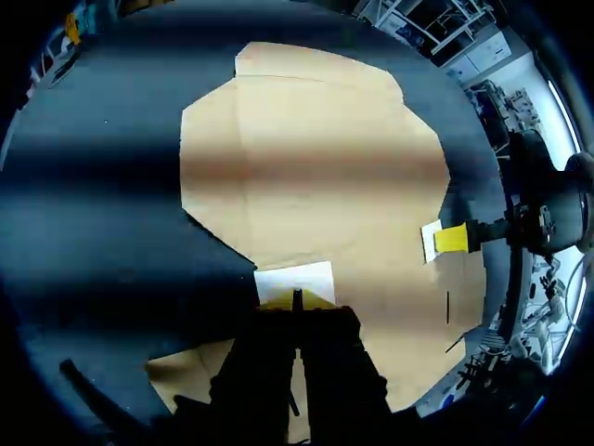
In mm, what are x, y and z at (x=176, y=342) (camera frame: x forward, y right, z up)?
(82, -72, -74)

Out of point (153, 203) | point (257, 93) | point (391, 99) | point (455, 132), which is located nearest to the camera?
point (153, 203)

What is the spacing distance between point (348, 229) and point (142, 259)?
0.130 m

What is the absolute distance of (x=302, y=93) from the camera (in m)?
0.131

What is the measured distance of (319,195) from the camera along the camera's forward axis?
122mm

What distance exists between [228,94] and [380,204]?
0.448ft

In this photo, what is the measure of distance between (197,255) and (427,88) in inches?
15.29

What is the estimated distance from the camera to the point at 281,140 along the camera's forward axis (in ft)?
0.391

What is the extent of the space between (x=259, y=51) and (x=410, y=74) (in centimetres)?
24.8

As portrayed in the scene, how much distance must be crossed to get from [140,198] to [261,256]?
82 millimetres

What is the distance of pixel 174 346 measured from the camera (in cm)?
8.0

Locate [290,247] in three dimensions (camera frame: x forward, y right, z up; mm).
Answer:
(111, -5, -17)

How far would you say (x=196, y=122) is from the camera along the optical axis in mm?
103

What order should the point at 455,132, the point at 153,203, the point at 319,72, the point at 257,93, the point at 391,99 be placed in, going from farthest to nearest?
the point at 455,132 → the point at 391,99 → the point at 319,72 → the point at 257,93 → the point at 153,203

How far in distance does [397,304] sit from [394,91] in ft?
0.738

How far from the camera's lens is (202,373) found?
82mm

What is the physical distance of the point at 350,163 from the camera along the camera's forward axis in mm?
134

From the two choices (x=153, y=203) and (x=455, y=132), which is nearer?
(x=153, y=203)

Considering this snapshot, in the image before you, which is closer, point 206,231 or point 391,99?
point 206,231

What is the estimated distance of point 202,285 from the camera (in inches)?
3.70

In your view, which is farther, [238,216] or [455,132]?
[455,132]

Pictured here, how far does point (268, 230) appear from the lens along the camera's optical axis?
108mm

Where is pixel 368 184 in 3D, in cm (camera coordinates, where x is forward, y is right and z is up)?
(13.6, 5.1, 2.5)
